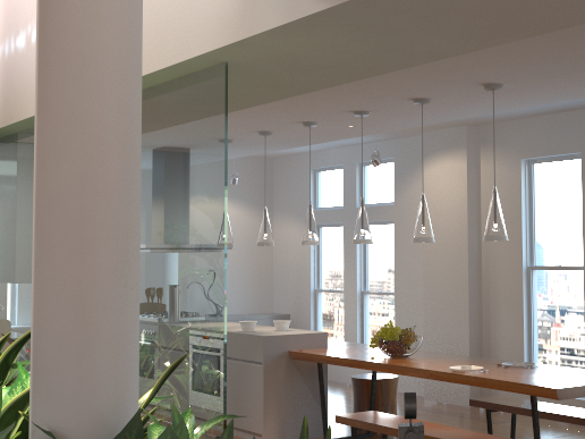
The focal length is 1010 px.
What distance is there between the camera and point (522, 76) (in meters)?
5.97

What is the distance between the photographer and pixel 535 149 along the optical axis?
8999 mm

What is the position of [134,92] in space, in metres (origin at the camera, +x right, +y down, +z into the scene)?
(-0.50, -0.40, 3.23)

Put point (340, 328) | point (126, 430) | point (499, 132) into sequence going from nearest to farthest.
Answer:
1. point (126, 430)
2. point (499, 132)
3. point (340, 328)

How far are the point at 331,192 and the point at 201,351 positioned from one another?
7.72m

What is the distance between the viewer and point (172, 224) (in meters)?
4.66

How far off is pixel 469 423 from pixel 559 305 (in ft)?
4.32

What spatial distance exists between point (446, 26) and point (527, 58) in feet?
6.58

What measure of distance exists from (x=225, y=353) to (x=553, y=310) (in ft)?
17.6

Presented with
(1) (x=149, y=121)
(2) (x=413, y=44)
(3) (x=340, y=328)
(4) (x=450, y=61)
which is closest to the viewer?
(2) (x=413, y=44)

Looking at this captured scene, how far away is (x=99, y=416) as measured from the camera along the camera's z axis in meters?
3.11

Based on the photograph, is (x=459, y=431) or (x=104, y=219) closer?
(x=104, y=219)

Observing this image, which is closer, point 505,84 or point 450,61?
point 450,61

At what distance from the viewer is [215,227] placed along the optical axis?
14.1 ft

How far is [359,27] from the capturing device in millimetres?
3594

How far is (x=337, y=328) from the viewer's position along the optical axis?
11850 mm

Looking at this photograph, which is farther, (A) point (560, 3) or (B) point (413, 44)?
(B) point (413, 44)

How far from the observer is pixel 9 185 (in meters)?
6.82

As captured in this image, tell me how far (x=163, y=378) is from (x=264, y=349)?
3.63 meters

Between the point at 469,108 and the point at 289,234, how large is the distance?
5.62m

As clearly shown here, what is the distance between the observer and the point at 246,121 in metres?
8.10

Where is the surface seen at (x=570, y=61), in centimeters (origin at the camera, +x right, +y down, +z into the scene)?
(156, -88, 549)

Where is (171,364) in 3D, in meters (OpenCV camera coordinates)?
(-0.51, 0.61, 4.34)
